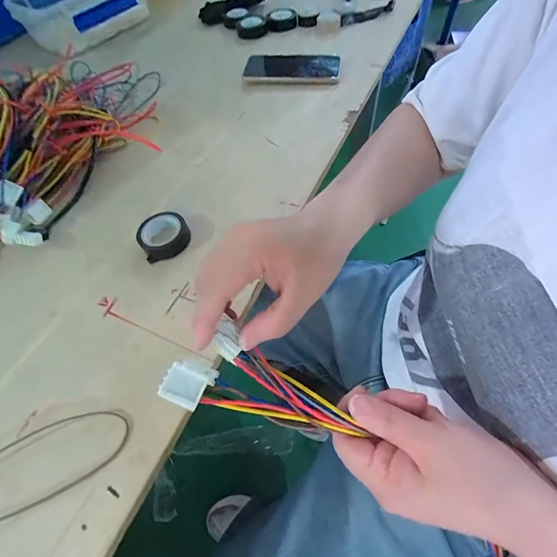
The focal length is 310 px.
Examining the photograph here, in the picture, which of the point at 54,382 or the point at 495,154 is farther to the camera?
the point at 54,382

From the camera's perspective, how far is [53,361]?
290mm

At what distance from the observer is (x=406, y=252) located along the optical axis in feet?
1.586

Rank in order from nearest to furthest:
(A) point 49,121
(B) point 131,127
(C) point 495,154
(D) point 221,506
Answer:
(C) point 495,154 → (A) point 49,121 → (B) point 131,127 → (D) point 221,506

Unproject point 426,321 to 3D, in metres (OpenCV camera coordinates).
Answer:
(0.128, 0.037, 0.270)

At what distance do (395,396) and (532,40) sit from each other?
23.7 centimetres

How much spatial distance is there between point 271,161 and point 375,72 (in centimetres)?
25.7

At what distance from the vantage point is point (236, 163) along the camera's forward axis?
0.436 metres

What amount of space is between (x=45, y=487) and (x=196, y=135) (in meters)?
0.441

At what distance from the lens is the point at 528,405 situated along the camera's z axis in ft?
0.548

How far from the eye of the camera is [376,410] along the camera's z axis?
19.6cm

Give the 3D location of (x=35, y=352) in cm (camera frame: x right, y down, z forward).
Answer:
(-23.0, 7.0, 29.5)

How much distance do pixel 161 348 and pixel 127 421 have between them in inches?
2.51

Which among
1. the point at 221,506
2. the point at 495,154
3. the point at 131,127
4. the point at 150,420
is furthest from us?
the point at 221,506

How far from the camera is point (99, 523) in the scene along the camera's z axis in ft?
0.739

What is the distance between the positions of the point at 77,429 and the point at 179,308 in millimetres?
127

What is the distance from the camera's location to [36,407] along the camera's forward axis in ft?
0.892

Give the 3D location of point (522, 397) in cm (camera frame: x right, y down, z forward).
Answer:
(13.2, 6.4, 16.9)

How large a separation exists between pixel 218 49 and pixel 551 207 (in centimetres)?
78.5

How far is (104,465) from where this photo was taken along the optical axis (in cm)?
24.3

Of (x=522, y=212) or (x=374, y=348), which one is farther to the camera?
(x=374, y=348)

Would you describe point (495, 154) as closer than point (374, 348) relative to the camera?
Yes

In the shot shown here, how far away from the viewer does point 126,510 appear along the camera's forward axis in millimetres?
228
